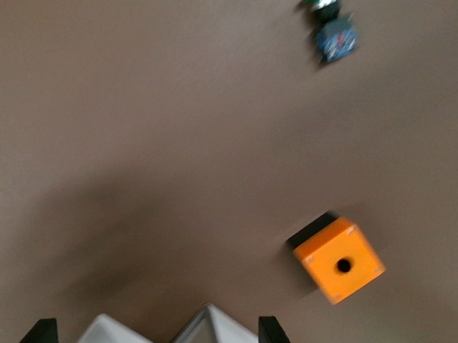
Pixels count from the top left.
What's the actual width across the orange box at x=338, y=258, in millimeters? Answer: About 79 mm across.
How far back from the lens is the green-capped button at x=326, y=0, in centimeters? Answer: 37.0 cm.
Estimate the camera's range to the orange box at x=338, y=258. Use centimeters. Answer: Depth: 40.8 cm.
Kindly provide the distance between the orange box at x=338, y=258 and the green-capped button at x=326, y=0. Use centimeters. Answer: I get 29.4 cm.
